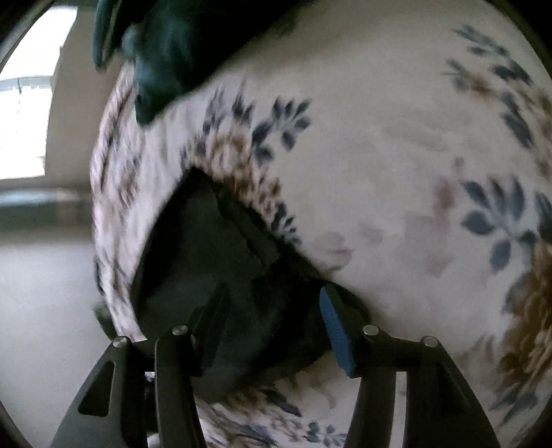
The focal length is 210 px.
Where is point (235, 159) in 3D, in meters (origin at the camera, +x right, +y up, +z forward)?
(-0.040, 0.078, 0.212)

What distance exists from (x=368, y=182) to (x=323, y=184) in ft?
0.118

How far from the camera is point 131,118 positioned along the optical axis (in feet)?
1.368

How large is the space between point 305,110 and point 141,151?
1.236 ft

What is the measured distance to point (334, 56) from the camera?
140 millimetres

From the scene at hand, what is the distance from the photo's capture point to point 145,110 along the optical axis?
32.0 centimetres

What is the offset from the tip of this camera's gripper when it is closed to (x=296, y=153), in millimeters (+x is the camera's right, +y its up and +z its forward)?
(18, 105, 43)

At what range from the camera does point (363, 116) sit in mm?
137

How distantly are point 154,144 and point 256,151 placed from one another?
0.265 metres

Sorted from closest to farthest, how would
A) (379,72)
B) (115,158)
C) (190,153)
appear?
(379,72) < (190,153) < (115,158)

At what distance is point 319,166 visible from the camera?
0.530ft

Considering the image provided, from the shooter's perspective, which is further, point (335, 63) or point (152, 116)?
point (152, 116)

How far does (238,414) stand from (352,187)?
33.1 cm

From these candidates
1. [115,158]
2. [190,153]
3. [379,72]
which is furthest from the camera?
[115,158]

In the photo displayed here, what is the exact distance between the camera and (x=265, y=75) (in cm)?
18.2

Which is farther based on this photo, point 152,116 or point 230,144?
point 152,116

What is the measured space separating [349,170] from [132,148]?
0.496 meters

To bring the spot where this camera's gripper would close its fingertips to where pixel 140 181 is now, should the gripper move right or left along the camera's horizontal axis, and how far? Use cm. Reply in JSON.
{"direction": "left", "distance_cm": 27.5}

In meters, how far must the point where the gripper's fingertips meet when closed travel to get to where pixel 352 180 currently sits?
0.097

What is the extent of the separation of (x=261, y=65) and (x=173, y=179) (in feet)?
0.680

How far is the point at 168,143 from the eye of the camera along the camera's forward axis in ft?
0.986

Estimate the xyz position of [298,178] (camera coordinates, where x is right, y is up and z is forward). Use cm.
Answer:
(2.0, 4.6, 17.3)

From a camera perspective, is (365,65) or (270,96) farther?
(270,96)

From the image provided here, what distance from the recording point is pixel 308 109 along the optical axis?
0.161 m

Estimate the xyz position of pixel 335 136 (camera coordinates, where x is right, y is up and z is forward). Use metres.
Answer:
(0.049, 0.077, 0.152)

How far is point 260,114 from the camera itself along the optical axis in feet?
0.623
